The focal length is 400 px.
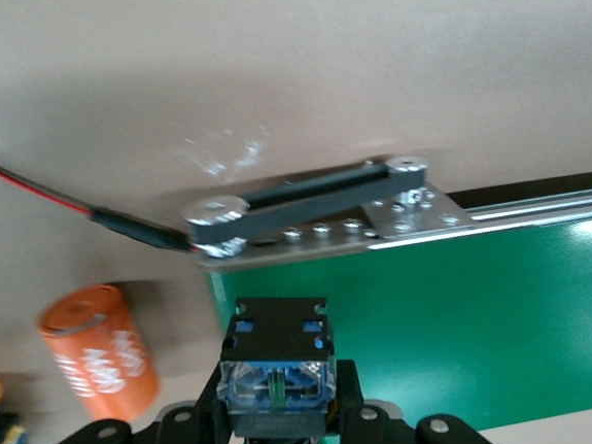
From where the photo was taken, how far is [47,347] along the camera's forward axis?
0.913 ft

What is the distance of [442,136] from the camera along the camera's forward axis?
0.24 meters

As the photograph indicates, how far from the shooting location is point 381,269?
0.636ft

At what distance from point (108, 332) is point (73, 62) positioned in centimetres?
14.7

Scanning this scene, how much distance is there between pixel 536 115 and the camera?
0.24 m

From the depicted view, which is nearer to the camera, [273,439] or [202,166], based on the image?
[273,439]

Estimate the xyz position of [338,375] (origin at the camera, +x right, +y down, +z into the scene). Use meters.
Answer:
(0.015, 0.056, 0.142)

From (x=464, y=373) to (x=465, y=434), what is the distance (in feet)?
0.47

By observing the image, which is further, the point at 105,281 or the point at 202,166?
the point at 105,281

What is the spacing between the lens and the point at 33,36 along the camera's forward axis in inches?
7.87

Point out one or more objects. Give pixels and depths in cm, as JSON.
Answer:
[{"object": "green-capped button", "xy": [279, 366], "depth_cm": 11.7}]

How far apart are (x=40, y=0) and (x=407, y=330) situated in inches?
9.57

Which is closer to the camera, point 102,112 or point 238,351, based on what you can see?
point 238,351

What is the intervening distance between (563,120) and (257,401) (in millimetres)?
248

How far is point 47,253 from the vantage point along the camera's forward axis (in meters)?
0.25

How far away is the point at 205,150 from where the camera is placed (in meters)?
0.23

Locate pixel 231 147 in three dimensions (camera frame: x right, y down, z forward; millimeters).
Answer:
(-37, -42, 232)

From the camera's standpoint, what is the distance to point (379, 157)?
0.24 meters
